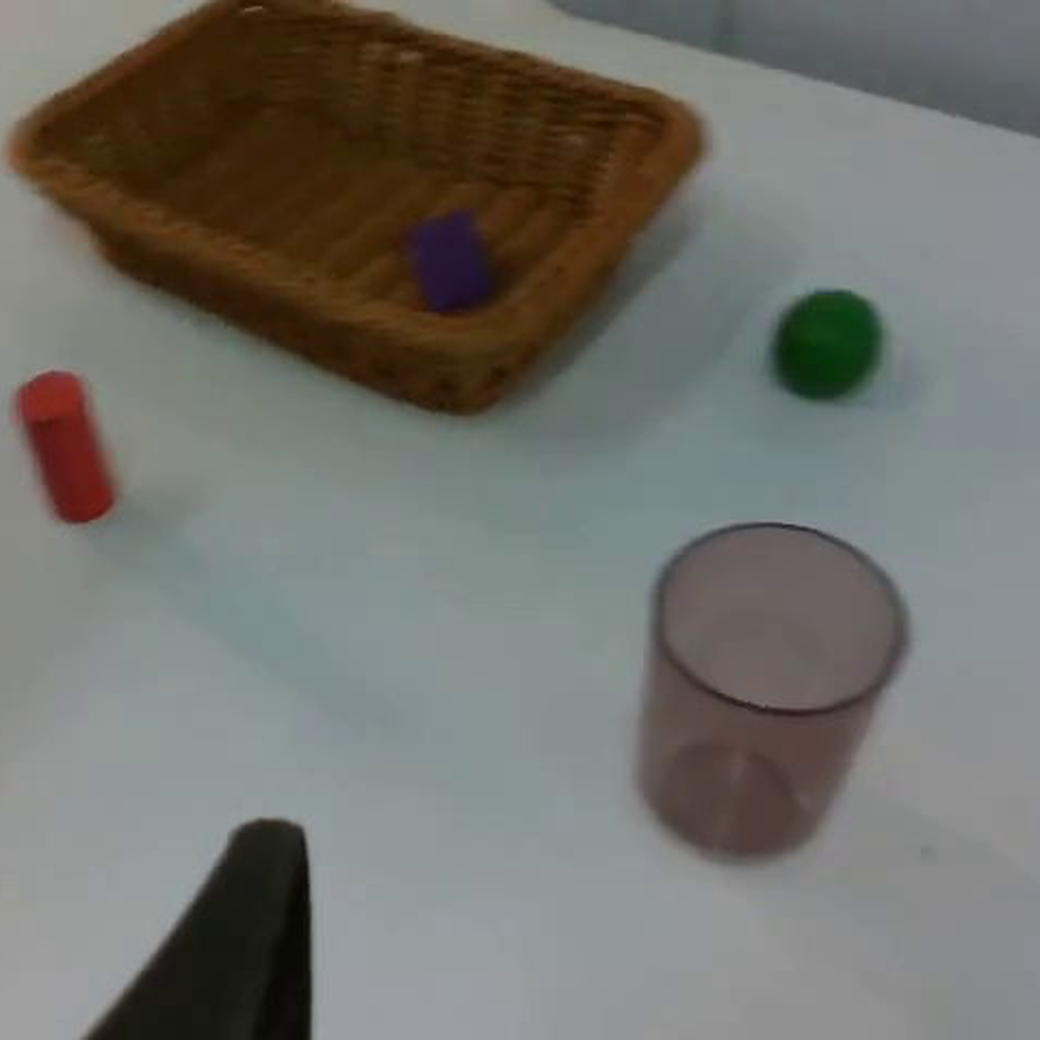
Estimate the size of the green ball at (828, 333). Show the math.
Real size: about 4.4 cm
Edge pixels: (828, 291), (828, 397)
Size in the image = 397 - 291 = 106 px
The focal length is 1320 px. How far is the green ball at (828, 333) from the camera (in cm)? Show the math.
Distance from the camera = focal length * real size / size in the image = 1320 * 4.4 / 106 = 54.8 cm
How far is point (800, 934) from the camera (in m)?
0.41
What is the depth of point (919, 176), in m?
0.67
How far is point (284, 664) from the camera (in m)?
0.49
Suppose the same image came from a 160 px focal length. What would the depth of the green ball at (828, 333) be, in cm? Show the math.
Distance from the camera = focal length * real size / size in the image = 160 * 4.4 / 106 = 6.6 cm
